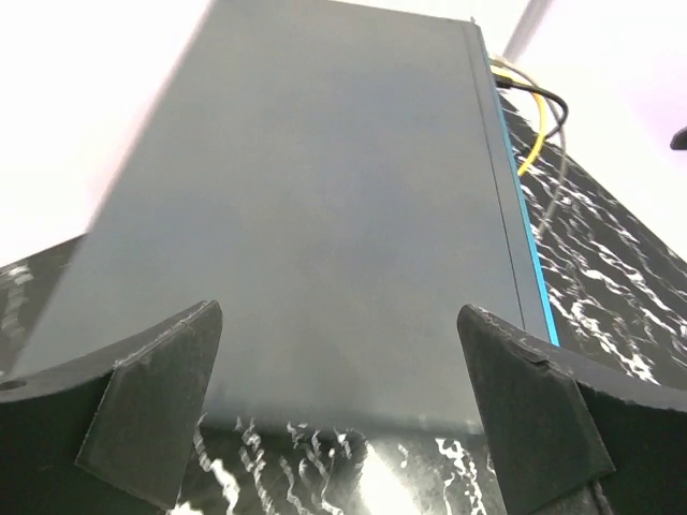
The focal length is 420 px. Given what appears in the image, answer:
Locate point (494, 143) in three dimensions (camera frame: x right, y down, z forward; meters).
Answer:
(0.126, -0.100, 0.352)

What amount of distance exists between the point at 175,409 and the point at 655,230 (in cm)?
90.4

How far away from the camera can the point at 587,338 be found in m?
0.635

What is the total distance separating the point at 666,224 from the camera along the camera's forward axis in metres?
0.762

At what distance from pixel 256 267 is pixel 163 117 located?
15.5 cm

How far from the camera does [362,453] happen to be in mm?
515

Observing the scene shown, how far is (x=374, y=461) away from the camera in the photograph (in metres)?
0.512

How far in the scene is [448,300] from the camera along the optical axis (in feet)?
0.844

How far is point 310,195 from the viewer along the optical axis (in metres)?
0.291

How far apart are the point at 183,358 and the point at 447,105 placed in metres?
0.335

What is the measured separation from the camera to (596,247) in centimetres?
72.4

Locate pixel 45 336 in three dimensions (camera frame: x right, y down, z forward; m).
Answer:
(-0.154, 0.039, 0.213)

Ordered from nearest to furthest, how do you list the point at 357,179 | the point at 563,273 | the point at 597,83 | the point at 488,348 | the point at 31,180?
the point at 488,348 < the point at 357,179 < the point at 31,180 < the point at 563,273 < the point at 597,83

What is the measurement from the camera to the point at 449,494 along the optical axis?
0.506m

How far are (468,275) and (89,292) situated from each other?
224mm

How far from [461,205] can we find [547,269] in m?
0.460

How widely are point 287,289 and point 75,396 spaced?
0.176 meters

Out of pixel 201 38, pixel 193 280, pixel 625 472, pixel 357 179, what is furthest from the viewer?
pixel 201 38

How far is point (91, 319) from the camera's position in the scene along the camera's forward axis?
221 millimetres

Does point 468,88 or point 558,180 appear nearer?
point 468,88

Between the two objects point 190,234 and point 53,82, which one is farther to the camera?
point 53,82

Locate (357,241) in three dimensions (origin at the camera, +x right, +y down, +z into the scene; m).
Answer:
(0.008, -0.013, 0.274)

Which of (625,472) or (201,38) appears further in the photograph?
(201,38)
